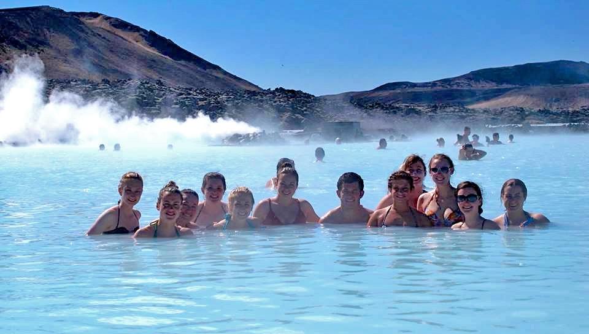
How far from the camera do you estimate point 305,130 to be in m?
38.9

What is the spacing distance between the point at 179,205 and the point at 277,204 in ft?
5.09

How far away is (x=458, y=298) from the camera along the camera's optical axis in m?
4.02

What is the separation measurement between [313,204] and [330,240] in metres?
3.93

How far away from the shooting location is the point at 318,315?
374cm

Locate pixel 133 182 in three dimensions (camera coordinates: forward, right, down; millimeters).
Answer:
(6230, -1322, 123)

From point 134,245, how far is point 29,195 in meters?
6.05

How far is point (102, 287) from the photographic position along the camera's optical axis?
4.46m

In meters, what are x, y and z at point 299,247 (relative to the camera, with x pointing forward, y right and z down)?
(6.00, 0.04, 0.64)

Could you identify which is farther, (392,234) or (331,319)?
(392,234)

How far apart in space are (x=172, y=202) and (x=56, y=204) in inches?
191

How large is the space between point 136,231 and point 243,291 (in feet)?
7.48

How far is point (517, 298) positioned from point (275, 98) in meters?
46.5

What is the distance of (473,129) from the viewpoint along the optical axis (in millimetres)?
45531

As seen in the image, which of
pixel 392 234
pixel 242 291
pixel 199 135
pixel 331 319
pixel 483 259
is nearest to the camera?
pixel 331 319

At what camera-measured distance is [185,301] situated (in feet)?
13.4

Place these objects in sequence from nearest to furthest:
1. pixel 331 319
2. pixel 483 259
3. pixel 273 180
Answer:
1. pixel 331 319
2. pixel 483 259
3. pixel 273 180

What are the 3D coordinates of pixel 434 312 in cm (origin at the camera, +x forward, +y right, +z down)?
(373, 69, 71)

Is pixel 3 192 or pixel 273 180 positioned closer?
pixel 273 180

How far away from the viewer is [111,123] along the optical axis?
1663 inches

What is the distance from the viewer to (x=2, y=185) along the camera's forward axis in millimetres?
13375

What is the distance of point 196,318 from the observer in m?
3.73

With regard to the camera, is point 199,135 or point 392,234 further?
point 199,135
